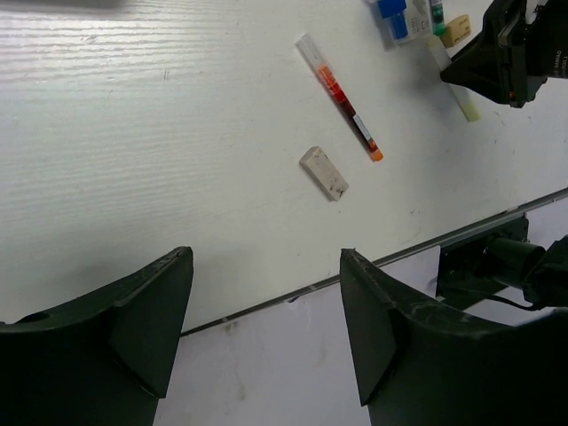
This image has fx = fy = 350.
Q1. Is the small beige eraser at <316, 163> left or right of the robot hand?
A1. right

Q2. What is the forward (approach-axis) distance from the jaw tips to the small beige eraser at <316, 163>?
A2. about 152 millimeters

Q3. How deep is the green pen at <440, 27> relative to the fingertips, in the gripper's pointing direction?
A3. about 300 millimeters

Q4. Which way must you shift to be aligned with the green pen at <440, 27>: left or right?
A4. right

